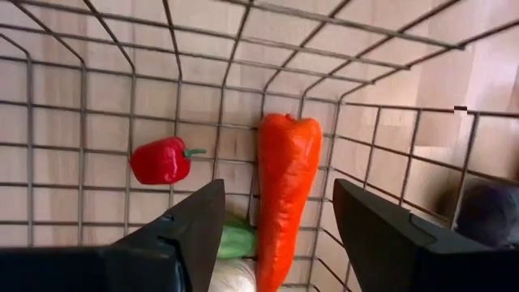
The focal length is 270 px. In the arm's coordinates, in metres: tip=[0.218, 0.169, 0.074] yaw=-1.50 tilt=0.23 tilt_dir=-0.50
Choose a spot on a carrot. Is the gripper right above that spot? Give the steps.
Carrot: pixel (285, 186)
Going straight down, the gripper lands at: (261, 158)
Error right in the picture ≈ 0.015 m
Error up in the picture ≈ -0.017 m
Picture right, in the arm's axes = (cos(yaw), sin(yaw)) = (cos(-1.50), sin(-1.50)) = (0.071, -0.997)
Picture up, in the arm's axes = (-sin(yaw), cos(yaw)) = (0.997, 0.071)
Move = error right × picture right + error up × picture up = 0.015 × (0.071, -0.997) + (-0.017) × (0.997, 0.071) = (-0.016, -0.016) m
Target = tip + move = (0.218, 0.169) + (-0.016, -0.016) = (0.202, 0.153) m
Length of the move = √((-0.016)² + (-0.016)²) = 0.023 m
Lined up (within 0.02 m)? 0.023 ≥ 0.02, so no
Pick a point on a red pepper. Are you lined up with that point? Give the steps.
Red pepper: pixel (160, 159)
Going straight down, the gripper lands at: (261, 158)
Error right in the picture ≈ -0.063 m
Error up in the picture ≈ 0.001 m
Picture right, in the arm's axes = (cos(yaw), sin(yaw)) = (cos(-1.50), sin(-1.50)) = (0.071, -0.997)
Picture up, in the arm's axes = (-sin(yaw), cos(yaw)) = (0.997, 0.071)
Move = error right × picture right + error up × picture up = -0.063 × (0.071, -0.997) + 0.001 × (0.997, 0.071) = (-0.003, 0.063) m
Target = tip + move = (0.218, 0.169) + (-0.003, 0.063) = (0.215, 0.232) m
Length of the move = √((-0.003)² + 0.063²) = 0.063 m
Lined up (within 0.02 m)? 0.063 ≥ 0.02, so no
